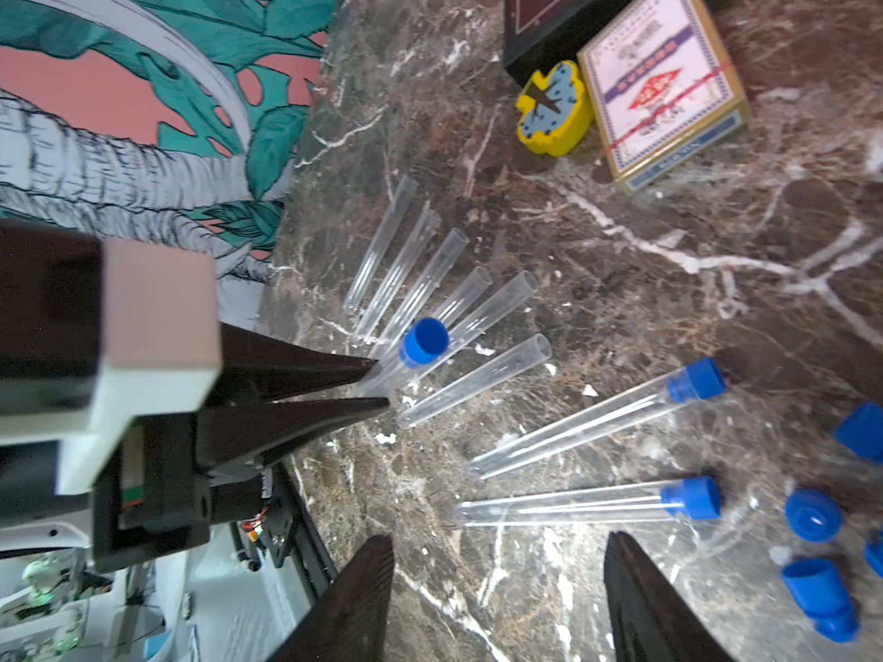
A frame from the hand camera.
> How far to the left or right of where the gripper is pointing is the dark marble at 823,256? Round it.
13 centimeters to the right
> For the gripper to line up with the dark marble at 823,256, what vertical move in the gripper's frame is needed? Round it.
5 centimeters up
> Approach-axis distance from fingertips to the tube at 660,396, please. Round it.
approximately 9 centimeters
> Along the approach axis only, how far from the fingertips to the dark marble at 823,256? Round it.
approximately 8 centimeters
